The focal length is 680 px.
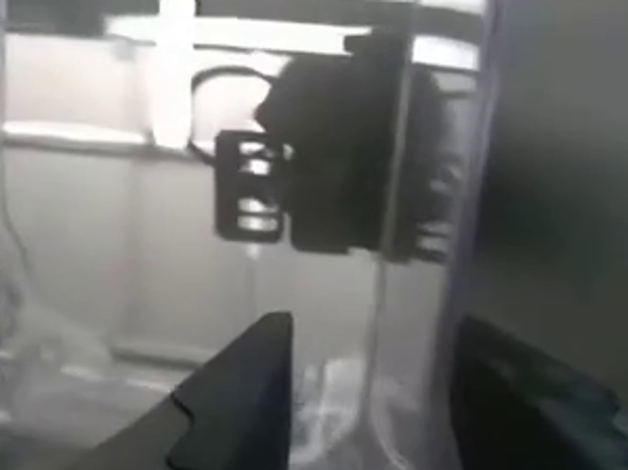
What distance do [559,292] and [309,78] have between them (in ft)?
0.281

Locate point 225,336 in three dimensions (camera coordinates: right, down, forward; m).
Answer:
(-0.024, 0.028, 0.189)

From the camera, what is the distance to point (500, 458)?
0.085 meters

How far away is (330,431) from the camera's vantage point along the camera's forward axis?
7.51 inches

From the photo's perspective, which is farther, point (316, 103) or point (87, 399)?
point (87, 399)

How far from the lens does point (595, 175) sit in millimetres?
172

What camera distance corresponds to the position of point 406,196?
17.6 centimetres

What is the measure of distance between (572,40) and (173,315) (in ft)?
0.415

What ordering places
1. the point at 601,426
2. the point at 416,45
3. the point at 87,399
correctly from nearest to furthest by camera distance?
the point at 601,426
the point at 416,45
the point at 87,399

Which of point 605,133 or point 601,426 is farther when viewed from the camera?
point 605,133

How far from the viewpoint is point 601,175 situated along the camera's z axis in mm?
172

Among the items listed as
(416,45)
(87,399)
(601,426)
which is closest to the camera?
(601,426)

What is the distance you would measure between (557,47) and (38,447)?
7.14 inches

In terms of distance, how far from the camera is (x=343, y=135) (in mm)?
173

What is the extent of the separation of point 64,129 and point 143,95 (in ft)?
0.080

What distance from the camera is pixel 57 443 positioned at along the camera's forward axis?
0.201 m

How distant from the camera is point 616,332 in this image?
180mm

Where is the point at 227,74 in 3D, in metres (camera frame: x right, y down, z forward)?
(-0.022, -0.041, 0.173)

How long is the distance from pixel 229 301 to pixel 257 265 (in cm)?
1.3

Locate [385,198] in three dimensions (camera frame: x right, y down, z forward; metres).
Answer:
(0.018, -0.010, 0.176)

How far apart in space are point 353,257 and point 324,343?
2.5cm

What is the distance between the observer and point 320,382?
0.188 metres

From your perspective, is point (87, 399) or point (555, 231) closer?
point (555, 231)
